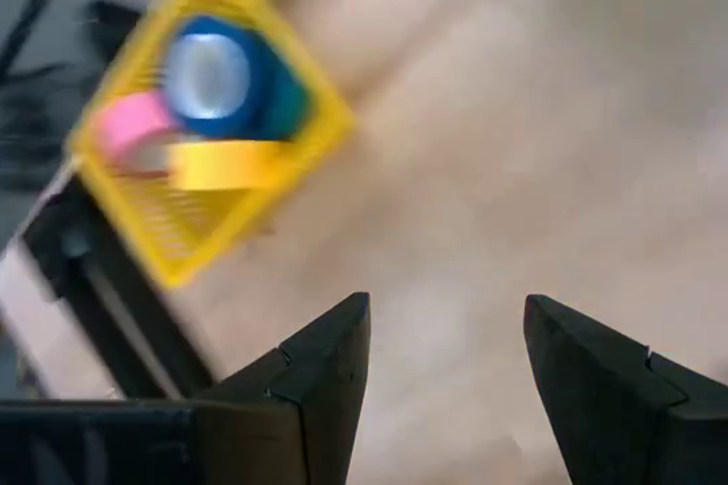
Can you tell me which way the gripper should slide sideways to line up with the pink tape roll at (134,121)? left
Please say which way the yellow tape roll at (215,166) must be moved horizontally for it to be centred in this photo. right
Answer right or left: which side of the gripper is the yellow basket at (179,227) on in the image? left
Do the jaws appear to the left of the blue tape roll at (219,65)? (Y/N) N
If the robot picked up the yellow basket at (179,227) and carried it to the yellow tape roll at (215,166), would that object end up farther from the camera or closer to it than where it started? closer
